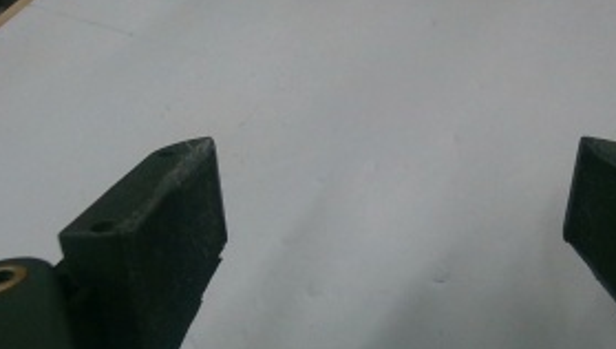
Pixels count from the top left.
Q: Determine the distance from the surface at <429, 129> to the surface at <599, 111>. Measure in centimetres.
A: 5.1 cm
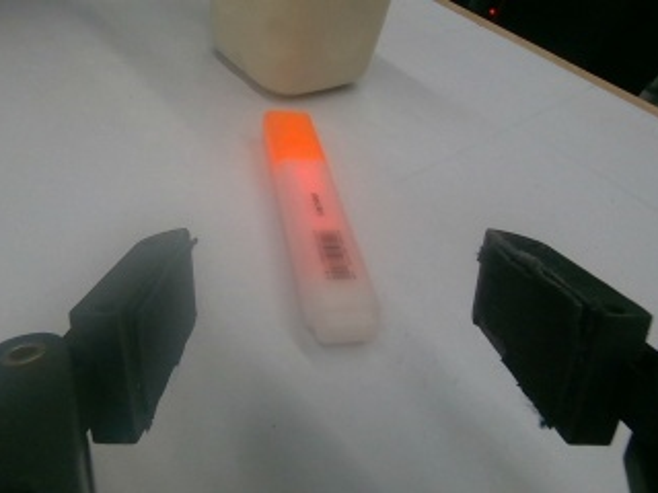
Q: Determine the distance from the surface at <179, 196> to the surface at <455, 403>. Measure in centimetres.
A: 12.8 cm
